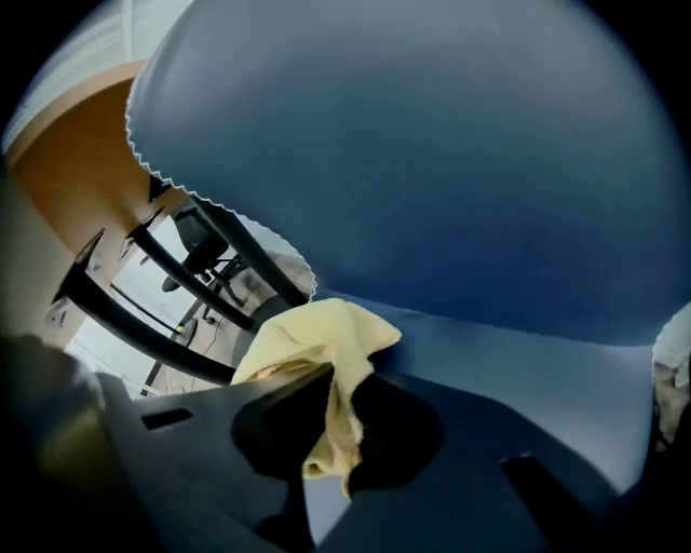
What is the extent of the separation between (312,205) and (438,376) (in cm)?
13.9

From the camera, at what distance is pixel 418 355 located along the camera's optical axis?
110 mm

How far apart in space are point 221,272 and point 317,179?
153.7 cm

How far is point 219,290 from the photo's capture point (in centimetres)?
116.7

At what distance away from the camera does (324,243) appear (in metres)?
0.111

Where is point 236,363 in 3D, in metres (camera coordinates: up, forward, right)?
(-0.473, 0.768, -0.609)

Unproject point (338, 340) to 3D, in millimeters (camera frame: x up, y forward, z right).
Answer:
(-40, 104, -4)

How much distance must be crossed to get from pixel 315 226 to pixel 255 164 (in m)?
0.050

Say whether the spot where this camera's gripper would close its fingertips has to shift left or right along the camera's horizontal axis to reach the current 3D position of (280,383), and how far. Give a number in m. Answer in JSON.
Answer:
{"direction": "left", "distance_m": 0.024}

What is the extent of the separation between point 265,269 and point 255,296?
64.3 centimetres

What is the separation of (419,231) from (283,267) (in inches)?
48.03

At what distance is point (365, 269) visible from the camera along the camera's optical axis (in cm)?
11.4

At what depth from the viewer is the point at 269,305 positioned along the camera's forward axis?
93.9 cm

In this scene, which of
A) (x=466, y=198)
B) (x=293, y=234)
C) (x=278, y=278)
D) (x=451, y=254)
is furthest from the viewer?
(x=278, y=278)

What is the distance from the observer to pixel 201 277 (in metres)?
1.022

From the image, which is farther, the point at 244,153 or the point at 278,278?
the point at 278,278

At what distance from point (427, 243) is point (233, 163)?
0.382ft

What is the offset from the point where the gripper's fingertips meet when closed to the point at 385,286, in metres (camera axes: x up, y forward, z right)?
(0.048, 0.014, 0.038)

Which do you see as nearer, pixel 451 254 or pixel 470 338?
pixel 451 254

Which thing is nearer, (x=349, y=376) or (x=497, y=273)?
(x=497, y=273)

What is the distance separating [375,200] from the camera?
2.66 inches

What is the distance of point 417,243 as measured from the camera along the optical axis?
76mm

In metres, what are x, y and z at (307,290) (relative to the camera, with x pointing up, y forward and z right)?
(-0.057, 0.912, -0.213)

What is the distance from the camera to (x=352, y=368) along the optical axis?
9.5 centimetres

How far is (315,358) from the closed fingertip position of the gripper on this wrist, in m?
0.013

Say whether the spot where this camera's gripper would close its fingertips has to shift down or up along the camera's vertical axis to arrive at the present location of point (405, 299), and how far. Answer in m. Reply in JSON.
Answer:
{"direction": "up", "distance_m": 0.038}

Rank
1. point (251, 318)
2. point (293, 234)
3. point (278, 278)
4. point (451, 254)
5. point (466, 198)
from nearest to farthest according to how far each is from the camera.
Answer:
1. point (466, 198)
2. point (451, 254)
3. point (293, 234)
4. point (278, 278)
5. point (251, 318)
